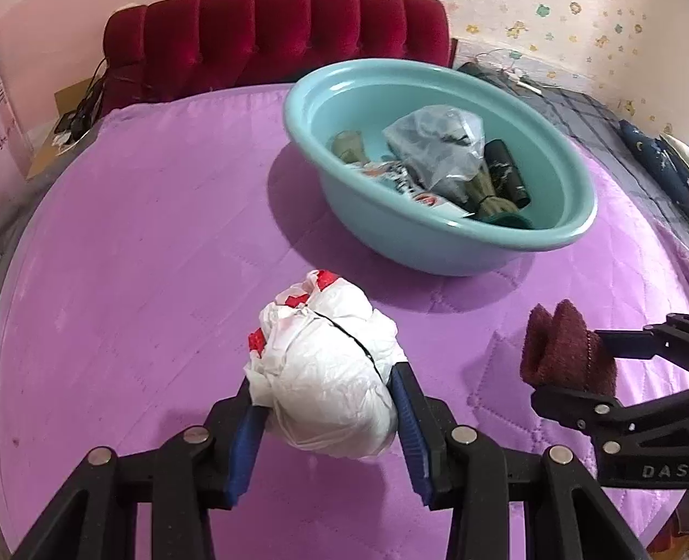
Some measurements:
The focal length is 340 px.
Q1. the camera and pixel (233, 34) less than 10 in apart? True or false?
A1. False

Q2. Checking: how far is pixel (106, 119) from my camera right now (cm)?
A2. In camera coordinates, pixel (106, 119) has a depth of 33.7 cm.

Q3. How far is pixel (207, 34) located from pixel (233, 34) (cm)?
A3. In the real scene, pixel (207, 34) and pixel (233, 34) are separated by 8.6 cm, point to point.

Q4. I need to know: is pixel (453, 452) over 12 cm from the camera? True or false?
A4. False

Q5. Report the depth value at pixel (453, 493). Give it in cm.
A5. The camera sees pixel (453, 493) at a depth of 6.2 cm.

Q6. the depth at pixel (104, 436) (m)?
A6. Pixel (104, 436) is at a depth of 0.159 m.

